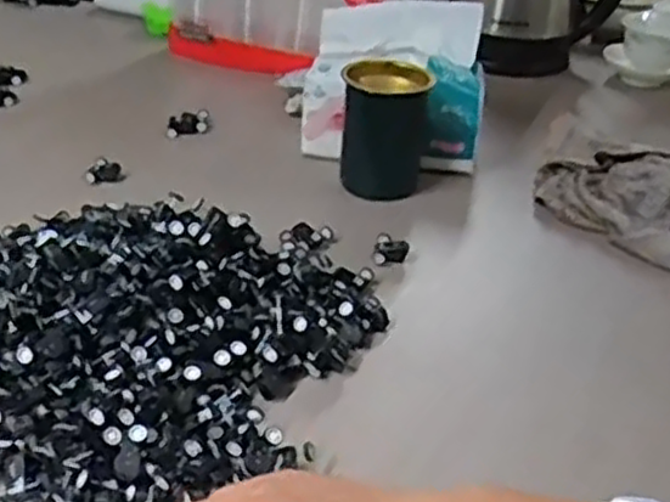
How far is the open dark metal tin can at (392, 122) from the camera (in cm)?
75.8
